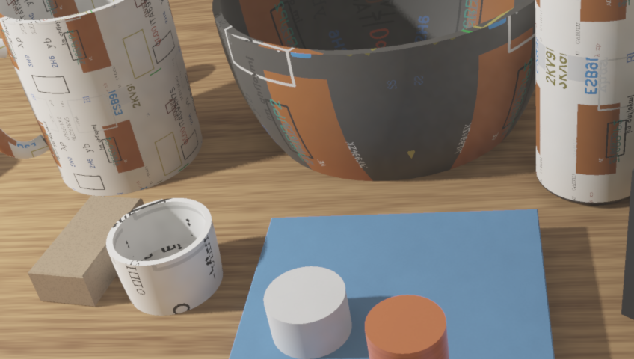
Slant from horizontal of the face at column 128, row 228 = 89°
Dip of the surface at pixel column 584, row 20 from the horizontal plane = 90°
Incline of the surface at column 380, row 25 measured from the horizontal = 70°
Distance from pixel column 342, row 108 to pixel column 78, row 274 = 14.5 centimetres
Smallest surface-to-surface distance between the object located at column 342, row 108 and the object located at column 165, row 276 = 6.4 centimetres
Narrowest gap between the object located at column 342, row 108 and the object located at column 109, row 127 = 2.4 centimetres
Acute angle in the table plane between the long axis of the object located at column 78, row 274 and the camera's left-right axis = 73°
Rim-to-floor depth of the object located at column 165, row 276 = 2.5 centimetres
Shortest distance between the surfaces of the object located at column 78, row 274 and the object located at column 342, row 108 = 7.6 centimetres
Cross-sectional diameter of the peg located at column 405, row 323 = 2.7 centimetres
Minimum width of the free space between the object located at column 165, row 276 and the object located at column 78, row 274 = 0.8 centimetres
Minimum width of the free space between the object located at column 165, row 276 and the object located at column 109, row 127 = 6.3 centimetres
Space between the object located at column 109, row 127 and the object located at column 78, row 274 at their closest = 2.5 centimetres
